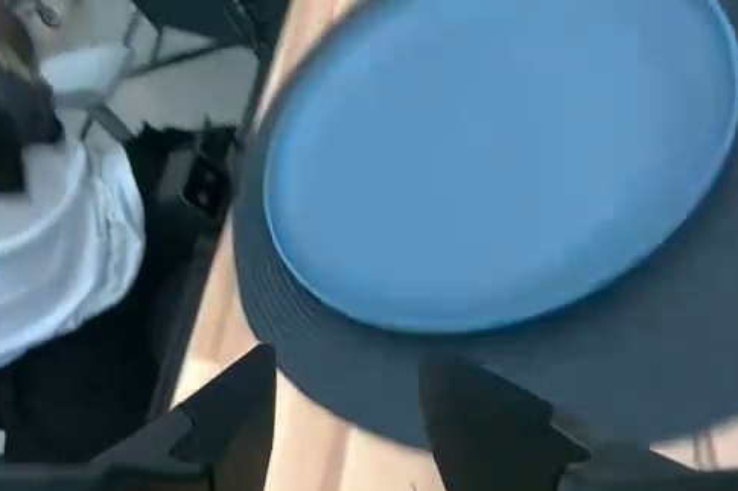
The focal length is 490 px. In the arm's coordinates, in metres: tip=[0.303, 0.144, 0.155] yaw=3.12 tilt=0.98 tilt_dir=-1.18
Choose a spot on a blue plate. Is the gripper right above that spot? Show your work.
Blue plate: pixel (502, 158)
Where the gripper would land: (498, 459)
Error right in the image ≈ 0.034 m
Error up in the image ≈ 0.163 m
Image right, in the arm's axes = (cos(yaw), sin(yaw)) = (cos(3.12), sin(3.12)) = (-1.000, 0.022)
Image up, in the arm's axes = (-sin(yaw), cos(yaw)) = (-0.022, -1.000)
Move = error right × image right + error up × image up = 0.034 × (-1.000, 0.022) + 0.163 × (-0.022, -1.000) = (-0.038, -0.162) m
Target = tip + move = (0.303, 0.144) + (-0.038, -0.162) = (0.265, -0.018) m
Distance to move = √((-0.038)² + (-0.162)²) = 0.166 m
Lined up (within 0.02 m)? 0.166 ≥ 0.02, so no
